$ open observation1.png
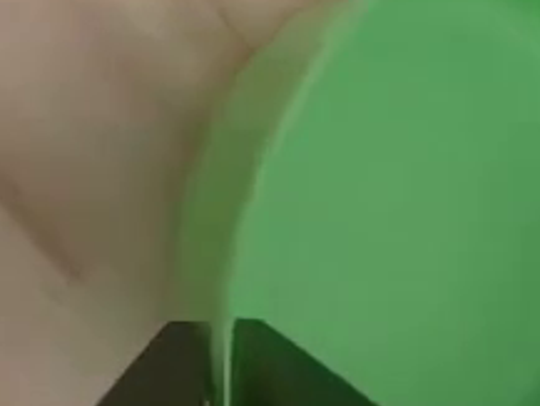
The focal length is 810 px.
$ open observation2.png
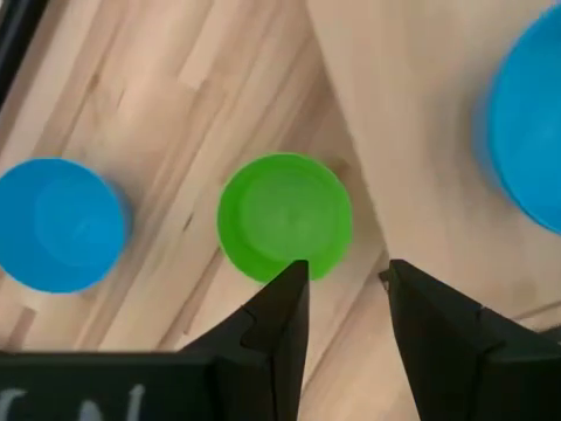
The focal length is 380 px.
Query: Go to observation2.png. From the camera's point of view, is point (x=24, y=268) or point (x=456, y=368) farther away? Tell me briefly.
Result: Of point (x=456, y=368) and point (x=24, y=268), the one with the larger depth is point (x=24, y=268).
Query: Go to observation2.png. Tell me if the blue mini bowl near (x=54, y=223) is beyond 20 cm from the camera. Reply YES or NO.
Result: YES.
